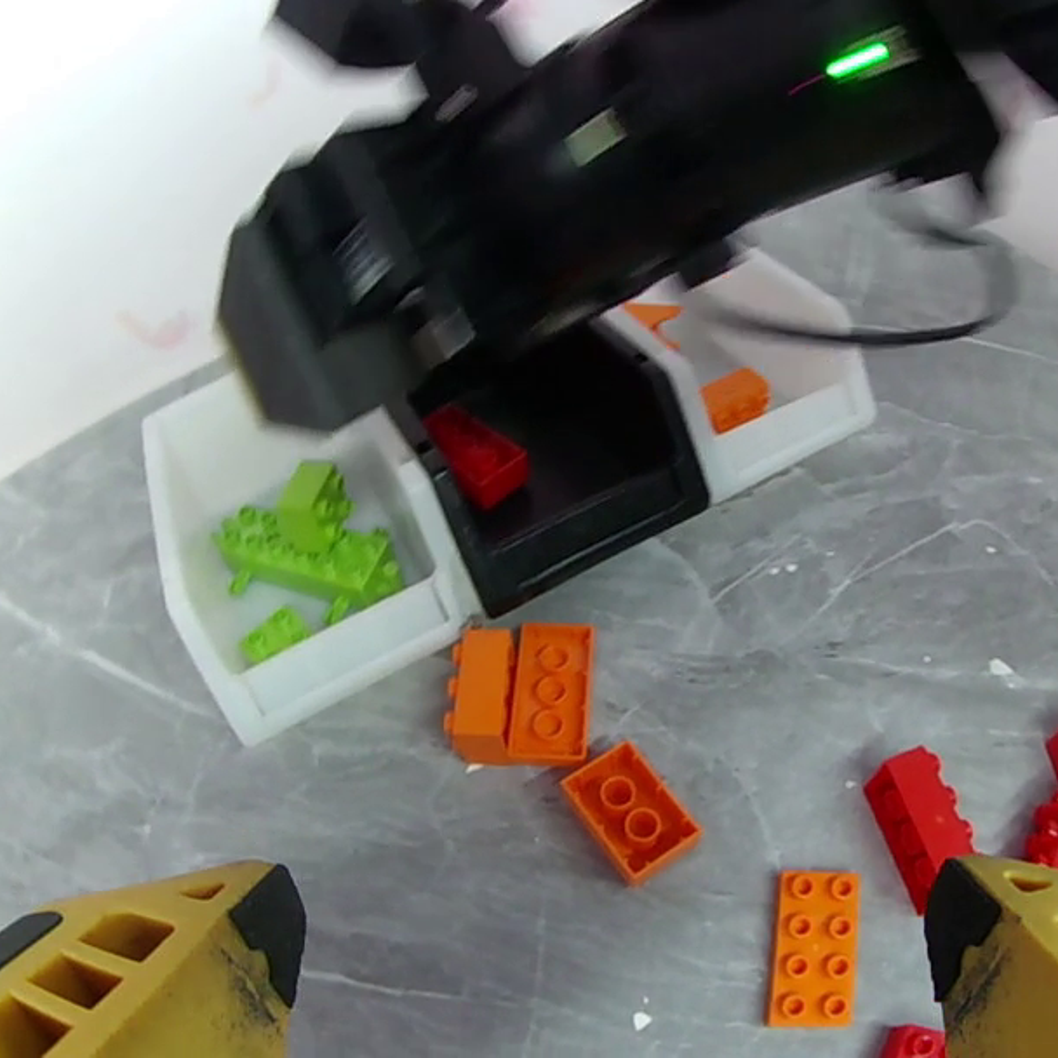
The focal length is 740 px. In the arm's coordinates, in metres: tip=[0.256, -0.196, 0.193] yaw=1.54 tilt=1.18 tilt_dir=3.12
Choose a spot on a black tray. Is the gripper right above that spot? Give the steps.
Black tray: pixel (595, 505)
Where the gripper would land: (621, 1005)
Offset right in the picture ≈ -0.011 m
Offset up in the picture ≈ 0.205 m
Picture right, in the arm's axes = (cos(yaw), sin(yaw)) = (cos(1.54), sin(1.54)) = (0.031, 1.000)
Picture up, in the arm's axes = (-sin(yaw), cos(yaw)) = (-1.000, 0.031)
Move = offset right × picture right + offset up × picture up = -0.011 × (0.031, 1.000) + 0.205 × (-1.000, 0.031) = (-0.205, -0.005) m
Target = tip + move = (0.256, -0.196) + (-0.205, -0.005) = (0.051, -0.201) m
Distance to move = √((-0.205)² + (-0.005)²) = 0.205 m
Lined up (within 0.02 m)? 0.205 ≥ 0.02, so no
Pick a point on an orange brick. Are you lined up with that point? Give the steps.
Orange brick: pixel (736, 397)
Where the gripper would land: (621, 1005)
Offset right in the picture ≈ 0.063 m
Offset up in the picture ≈ 0.291 m
Picture right, in the arm's axes = (cos(yaw), sin(yaw)) = (cos(1.54), sin(1.54)) = (0.031, 1.000)
Picture up, in the arm's axes = (-sin(yaw), cos(yaw)) = (-1.000, 0.031)
Move = offset right × picture right + offset up × picture up = 0.063 × (0.031, 1.000) + 0.291 × (-1.000, 0.031) = (-0.289, 0.072) m
Target = tip + move = (0.256, -0.196) + (-0.289, 0.072) = (-0.033, -0.124) m
Distance to move = √((-0.289)² + 0.072²) = 0.298 m
Lined up (within 0.02 m)? 0.298 ≥ 0.02, so no
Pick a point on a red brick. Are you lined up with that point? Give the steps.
Red brick: pixel (477, 456)
Where the gripper would land: (621, 1005)
Offset right in the picture ≈ -0.074 m
Offset up in the picture ≈ 0.256 m
Picture right, in the arm's axes = (cos(yaw), sin(yaw)) = (cos(1.54), sin(1.54)) = (0.031, 1.000)
Picture up, in the arm's axes = (-sin(yaw), cos(yaw)) = (-1.000, 0.031)
Move = offset right × picture right + offset up × picture up = -0.074 × (0.031, 1.000) + 0.256 × (-1.000, 0.031) = (-0.258, -0.066) m
Target = tip + move = (0.256, -0.196) + (-0.258, -0.066) = (-0.002, -0.262) m
Distance to move = √((-0.258)² + (-0.066)²) = 0.266 m
Lined up (within 0.02 m)? 0.266 ≥ 0.02, so no
